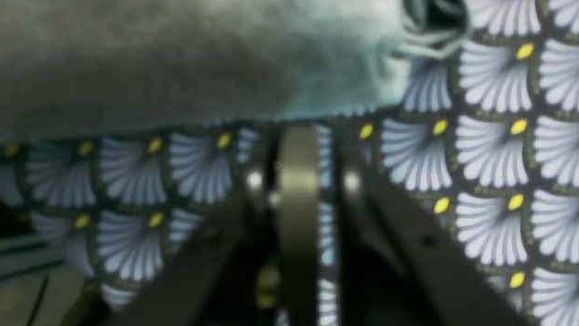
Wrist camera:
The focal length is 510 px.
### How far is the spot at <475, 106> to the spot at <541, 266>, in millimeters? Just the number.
62

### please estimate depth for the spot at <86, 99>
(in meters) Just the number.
0.136

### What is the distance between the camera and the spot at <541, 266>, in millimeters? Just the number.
175

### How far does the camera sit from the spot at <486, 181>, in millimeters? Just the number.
178

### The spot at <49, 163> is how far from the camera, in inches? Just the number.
7.8

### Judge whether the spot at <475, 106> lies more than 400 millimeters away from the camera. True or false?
false

